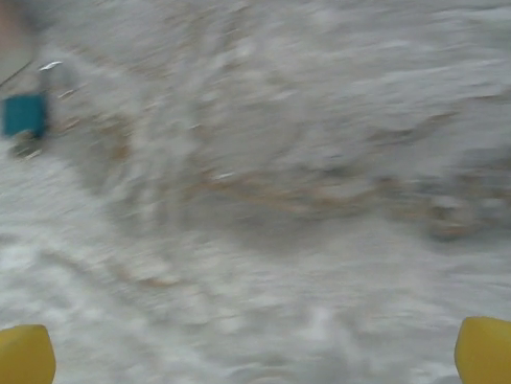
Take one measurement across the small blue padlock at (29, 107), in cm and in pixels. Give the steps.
Real size ~ 2.7 cm
Edges: (3, 103), (49, 111)
Apparent size = sqrt((49 - 3)**2 + (111 - 103)**2) = 47 px
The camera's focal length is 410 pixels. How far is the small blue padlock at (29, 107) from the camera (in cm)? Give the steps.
Distance from the camera = focal length * real size / apparent size = 410 * 2.7 / 47 = 23.6 cm
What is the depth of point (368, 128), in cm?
22.7
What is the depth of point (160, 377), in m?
0.205
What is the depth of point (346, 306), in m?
0.205
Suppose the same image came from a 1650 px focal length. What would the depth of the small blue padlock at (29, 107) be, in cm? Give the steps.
Distance from the camera = focal length * real size / apparent size = 1650 * 2.7 / 47 = 94.8 cm
